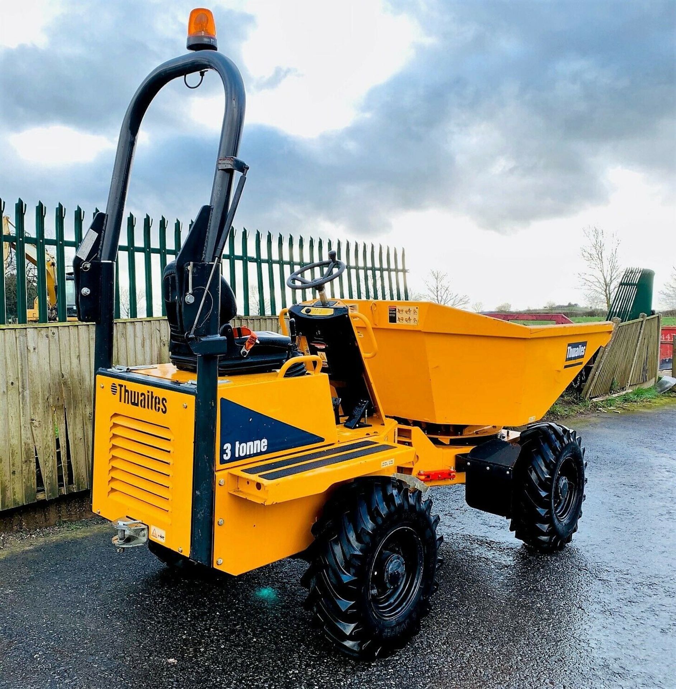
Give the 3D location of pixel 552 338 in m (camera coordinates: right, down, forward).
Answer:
(1.54, -0.05, 4.49)

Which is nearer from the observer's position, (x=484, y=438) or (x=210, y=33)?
(x=210, y=33)

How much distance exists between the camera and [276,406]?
3254 mm

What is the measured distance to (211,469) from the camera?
298 centimetres

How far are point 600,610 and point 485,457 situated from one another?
119cm

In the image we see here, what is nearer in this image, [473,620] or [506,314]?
[473,620]

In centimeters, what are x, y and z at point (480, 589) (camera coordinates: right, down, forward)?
(94, 160, 409)

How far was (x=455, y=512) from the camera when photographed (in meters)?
5.65

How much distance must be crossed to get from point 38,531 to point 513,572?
12.5 feet

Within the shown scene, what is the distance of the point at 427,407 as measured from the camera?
439cm

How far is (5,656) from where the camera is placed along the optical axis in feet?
10.9

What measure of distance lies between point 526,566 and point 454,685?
1.61 meters

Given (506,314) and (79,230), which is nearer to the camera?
(79,230)

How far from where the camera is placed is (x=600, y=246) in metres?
25.8

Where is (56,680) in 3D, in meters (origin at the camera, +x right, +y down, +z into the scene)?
(-1.40, 1.67, 3.11)

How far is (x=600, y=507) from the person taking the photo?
5809 millimetres

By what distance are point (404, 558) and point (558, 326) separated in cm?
209

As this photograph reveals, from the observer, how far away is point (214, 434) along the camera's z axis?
298 cm

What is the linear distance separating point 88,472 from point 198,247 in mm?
3933

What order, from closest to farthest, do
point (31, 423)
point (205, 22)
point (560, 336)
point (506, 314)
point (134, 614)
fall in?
point (205, 22)
point (134, 614)
point (560, 336)
point (31, 423)
point (506, 314)

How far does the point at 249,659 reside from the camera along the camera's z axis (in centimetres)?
325

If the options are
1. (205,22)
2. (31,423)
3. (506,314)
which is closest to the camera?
(205,22)

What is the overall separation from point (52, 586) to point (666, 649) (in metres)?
3.78
